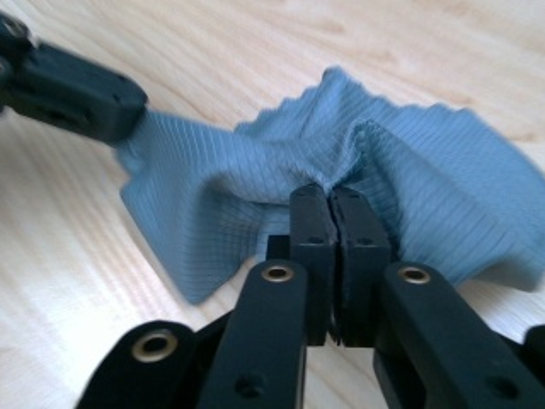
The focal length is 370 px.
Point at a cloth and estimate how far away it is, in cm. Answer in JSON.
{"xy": [476, 217], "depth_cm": 9.2}
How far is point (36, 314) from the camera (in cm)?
14.7
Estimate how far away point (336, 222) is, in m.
0.09
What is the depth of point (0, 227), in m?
0.17
